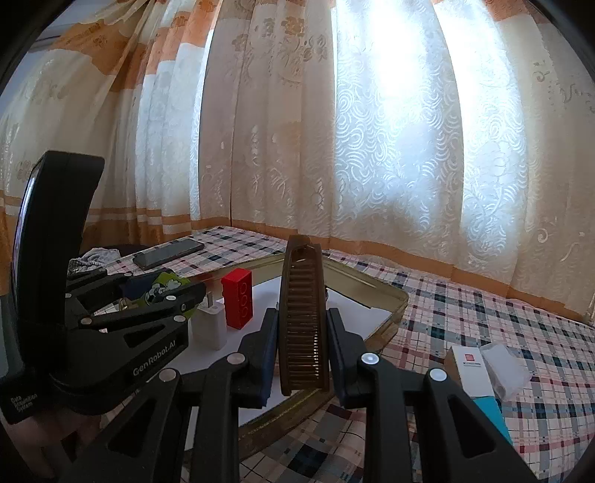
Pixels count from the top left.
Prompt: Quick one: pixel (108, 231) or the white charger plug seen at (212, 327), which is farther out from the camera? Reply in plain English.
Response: For the white charger plug seen at (212, 327) versus pixel (108, 231), the deeper object is pixel (108, 231).

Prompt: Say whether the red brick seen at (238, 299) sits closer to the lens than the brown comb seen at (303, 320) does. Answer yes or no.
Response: no

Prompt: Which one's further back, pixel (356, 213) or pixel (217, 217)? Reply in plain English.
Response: Of pixel (356, 213) and pixel (217, 217), the one farther from the camera is pixel (217, 217).

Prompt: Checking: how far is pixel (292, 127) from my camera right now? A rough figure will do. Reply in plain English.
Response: In this image, the depth of pixel (292, 127) is roughly 0.47 meters.

